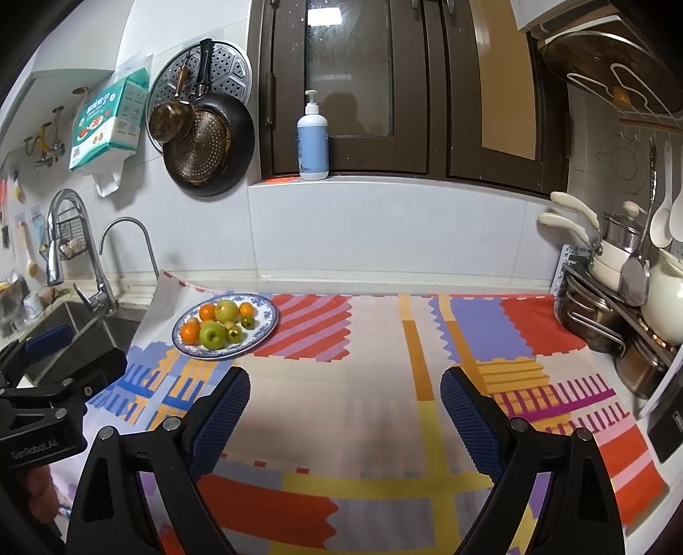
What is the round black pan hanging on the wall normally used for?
It is normally used for frying or cooking food on a stove.

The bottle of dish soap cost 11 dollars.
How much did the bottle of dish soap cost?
The bottle of dish soap cost 11 dollars.

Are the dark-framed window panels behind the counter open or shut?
Shut

The spot at (x=447, y=319) is how far from the camera?
about 19.5 in

Between the spot at (x=277, y=367) and the spot at (x=322, y=200), what's closest to the camera?
the spot at (x=277, y=367)

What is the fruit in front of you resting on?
A blue and white plate

Is the distance from the camera to the spot at (x=478, y=457) greater than the distance to the patterned cloth seen at (x=384, y=363)?
no

